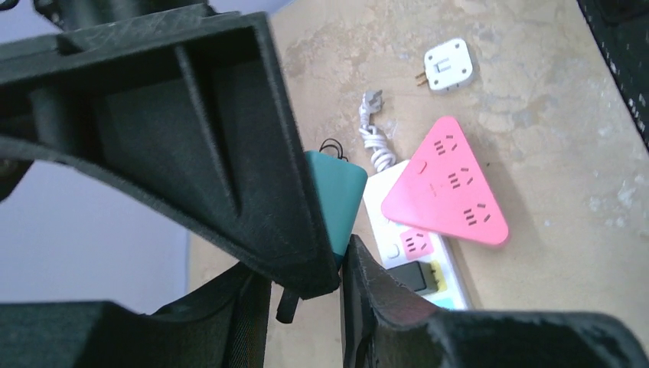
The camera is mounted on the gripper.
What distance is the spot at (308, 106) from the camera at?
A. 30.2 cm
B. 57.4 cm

B.

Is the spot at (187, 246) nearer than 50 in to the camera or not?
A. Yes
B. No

A.

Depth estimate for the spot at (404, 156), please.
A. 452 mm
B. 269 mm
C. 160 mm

A.

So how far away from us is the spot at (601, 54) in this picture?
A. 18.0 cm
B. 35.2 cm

B.

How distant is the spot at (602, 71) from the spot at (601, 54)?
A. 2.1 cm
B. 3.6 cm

A.

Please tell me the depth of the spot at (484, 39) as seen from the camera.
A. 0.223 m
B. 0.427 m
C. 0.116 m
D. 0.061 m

B.

